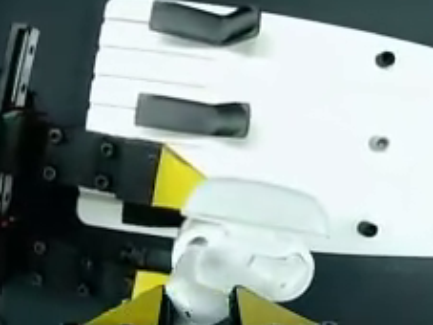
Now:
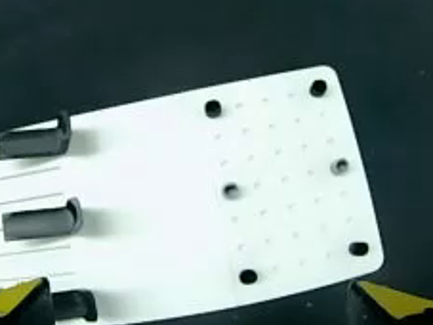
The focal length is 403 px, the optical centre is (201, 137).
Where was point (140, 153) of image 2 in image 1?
[305, 75]
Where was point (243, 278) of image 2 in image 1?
[362, 229]
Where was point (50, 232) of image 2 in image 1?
[197, 130]
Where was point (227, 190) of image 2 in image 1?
[378, 142]
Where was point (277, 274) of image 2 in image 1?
[389, 234]
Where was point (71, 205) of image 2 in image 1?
[239, 108]
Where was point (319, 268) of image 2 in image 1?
[420, 239]
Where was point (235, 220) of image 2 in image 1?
[374, 172]
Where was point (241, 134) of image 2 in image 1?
[400, 94]
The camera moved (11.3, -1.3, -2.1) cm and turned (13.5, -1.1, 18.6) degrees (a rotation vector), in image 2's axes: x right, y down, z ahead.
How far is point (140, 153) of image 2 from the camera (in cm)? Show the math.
In image 1: (305, 75)
Lens distortion: small
With the camera's turn undone = (305, 75) rotated by (-13.5, 1.1, -18.6) degrees = (302, 138)
Disparity in x = 302 - 140 = 162 px
Pixels from centre = 302 - 201 = 101 px
Depth = (focal length * move right - pixels from centre * move ahead) / disparity = (403 * 11.3 - 101 * (-2.1)) / 162 = (4553.9 - (-212.1)) / 162 = 4766 / 162 = 29.4 cm
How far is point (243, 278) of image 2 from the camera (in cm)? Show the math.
In image 1: (362, 229)
Lens distortion: too large to triangulate
Depth by eye ≈ 25.8 cm
